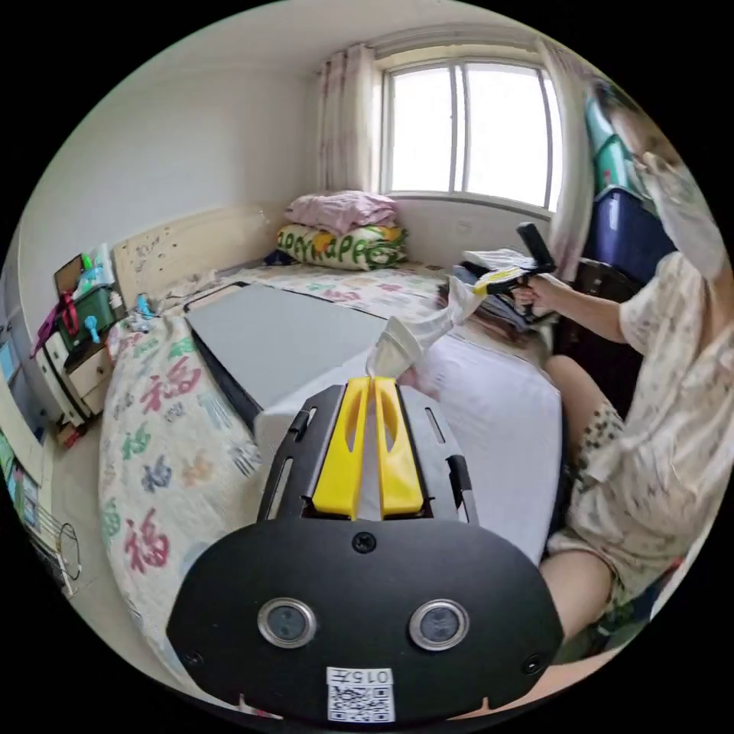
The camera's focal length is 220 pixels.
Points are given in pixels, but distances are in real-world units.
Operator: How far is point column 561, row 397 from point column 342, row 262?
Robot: ~2.52 m
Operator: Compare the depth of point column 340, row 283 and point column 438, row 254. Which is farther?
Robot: Point column 438, row 254
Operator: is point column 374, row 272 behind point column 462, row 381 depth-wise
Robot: Yes
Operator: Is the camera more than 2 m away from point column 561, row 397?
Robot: No
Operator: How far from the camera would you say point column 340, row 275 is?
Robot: ~2.27 m
